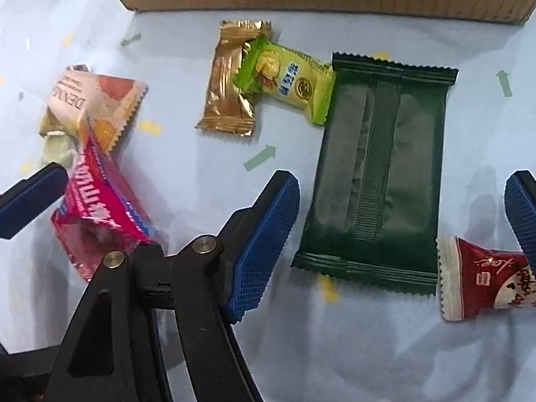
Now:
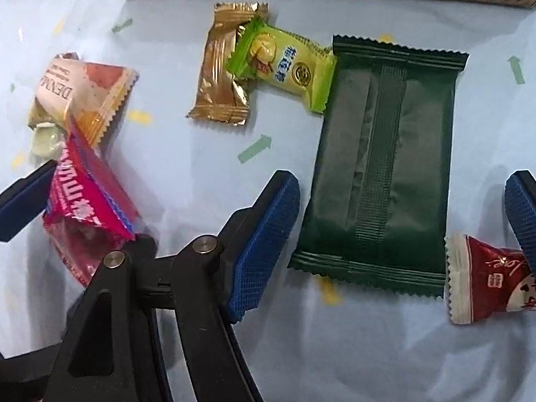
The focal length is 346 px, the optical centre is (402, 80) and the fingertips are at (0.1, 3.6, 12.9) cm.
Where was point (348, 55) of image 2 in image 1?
[347, 71]
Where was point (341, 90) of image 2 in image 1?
[340, 103]
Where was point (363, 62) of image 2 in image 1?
[360, 78]
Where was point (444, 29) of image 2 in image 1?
[436, 46]
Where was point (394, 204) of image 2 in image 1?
[389, 209]
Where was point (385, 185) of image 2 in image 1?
[381, 190]
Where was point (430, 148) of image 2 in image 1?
[423, 156]
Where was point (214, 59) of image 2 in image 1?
[222, 74]
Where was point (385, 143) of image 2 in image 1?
[381, 151]
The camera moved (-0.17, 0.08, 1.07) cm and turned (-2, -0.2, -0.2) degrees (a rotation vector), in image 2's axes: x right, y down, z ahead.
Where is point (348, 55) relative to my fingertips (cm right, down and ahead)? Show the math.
In image 1: (347, 71)
Lens distortion: small
Without the rotation = (347, 71) rotated by (2, 0.2, 0.2) degrees = (348, 59)
Disparity in y = 59 − 55 = 4 px, too small to triangulate
Depth by eye ≈ 13.1 cm
Right of the camera = (x − centre x) × depth ÷ focal length = (348 − 402) × 13.1 ÷ 346 = -2.0 cm
Down from the camera = (y − centre y) × depth ÷ focal length = (55 − 80) × 13.1 ÷ 346 = -0.9 cm
From the fingertips = (right, down, depth) − fingertips = (-2.0, -0.9, 13.1) − (0.1, 3.6, 12.9) = (-2.1, -4.5, 0.2) cm
Between the fingers? no
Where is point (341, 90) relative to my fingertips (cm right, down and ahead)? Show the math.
In image 1: (340, 103)
Lens distortion: small
Without the rotation = (340, 103) rotated by (2, 0.2, 0.2) degrees = (341, 91)
Disparity in y = 91 − 90 = 1 px, too small to triangulate
Depth by eye ≈ 12.7 cm
Right of the camera = (x − centre x) × depth ÷ focal length = (341 − 402) × 12.7 ÷ 346 = -2.2 cm
Down from the camera = (y − centre y) × depth ÷ focal length = (90 − 80) × 12.7 ÷ 346 = 0.4 cm
From the fingertips = (right, down, depth) − fingertips = (-2.2, 0.4, 12.7) − (0.1, 3.6, 12.9) = (-2.3, -3.2, -0.2) cm
Between the fingers? no
